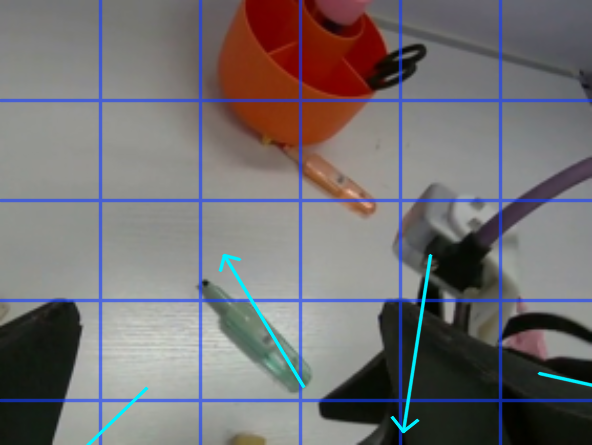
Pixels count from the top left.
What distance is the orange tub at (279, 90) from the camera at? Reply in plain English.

Roughly 44.6 centimeters.

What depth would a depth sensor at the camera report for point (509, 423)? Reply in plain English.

7.8 centimeters, roughly.

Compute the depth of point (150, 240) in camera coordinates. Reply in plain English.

The camera is 41.2 centimeters from point (150, 240).

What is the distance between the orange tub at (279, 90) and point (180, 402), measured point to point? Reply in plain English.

They're about 26.1 centimeters apart.

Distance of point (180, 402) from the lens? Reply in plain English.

Estimated at 36.5 centimeters.

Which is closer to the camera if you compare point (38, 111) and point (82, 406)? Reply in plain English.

That would be point (82, 406).

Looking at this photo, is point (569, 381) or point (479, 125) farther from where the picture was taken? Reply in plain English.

Point (479, 125), it's more distant.

